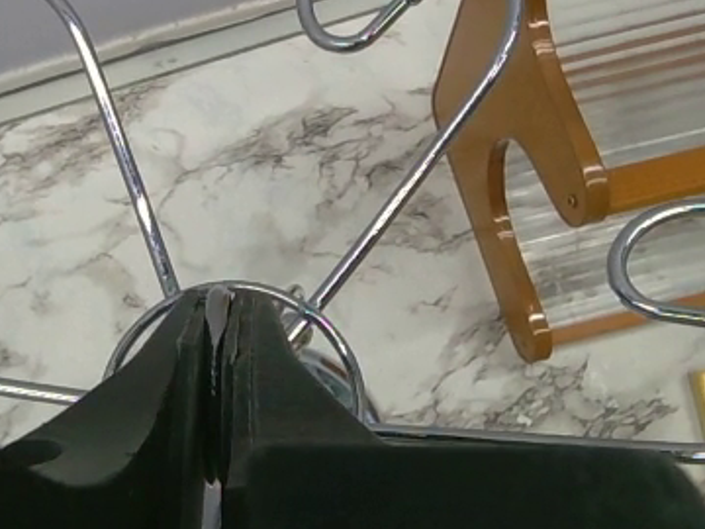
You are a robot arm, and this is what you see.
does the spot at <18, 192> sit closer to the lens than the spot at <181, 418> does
No.

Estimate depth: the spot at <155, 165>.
About 521 mm.

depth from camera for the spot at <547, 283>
About 513 mm.

